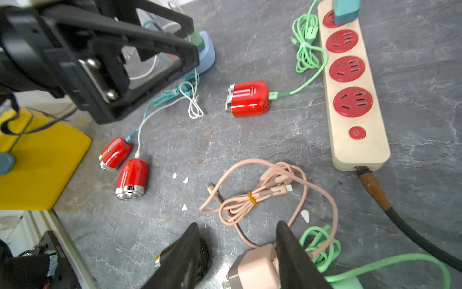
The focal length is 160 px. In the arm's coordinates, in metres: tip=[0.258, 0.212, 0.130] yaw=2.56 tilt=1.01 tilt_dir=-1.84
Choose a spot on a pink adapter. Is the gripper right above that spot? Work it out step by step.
Pink adapter: pixel (255, 270)
Spot straight below the gripper: (280, 232)
Gap right in the picture ~ -0.018 m
Gap up in the picture ~ -0.030 m
Picture right, in the arm's axes = (cos(yaw), sin(yaw)) = (cos(2.56), sin(2.56)) = (-0.836, 0.549)
Picture up, in the arm's axes = (-sin(yaw), cos(yaw)) = (-0.549, -0.836)
Move = gap right * picture right + gap up * picture up = -0.018 * (-0.836, 0.549) + (-0.030) * (-0.549, -0.836) = (0.032, 0.015) m
Goal = tip + move = (0.258, 0.212) + (0.032, 0.015) = (0.290, 0.227) m
Length of the move = sqrt(0.032**2 + 0.015**2) = 0.035 m
Lined up (within 0.02 m)? 0.035 >= 0.02, so no
